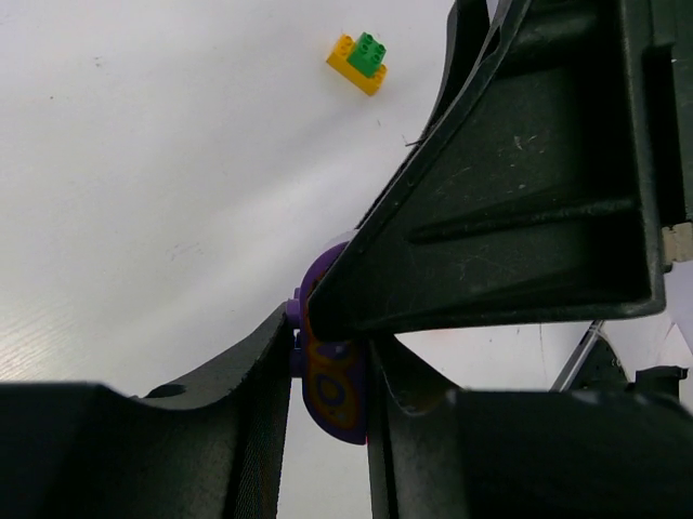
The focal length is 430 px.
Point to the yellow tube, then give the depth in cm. not in view
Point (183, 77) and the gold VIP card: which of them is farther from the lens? gold VIP card not visible
Find a purple lego and give the pixel. (329, 378)
Any idea how far the yellow-and-green lego at (358, 61) is from point (229, 411) in cm? 45.1cm
Point (615, 368) nearer to the lens than point (193, 345)? Reply YES or NO. NO
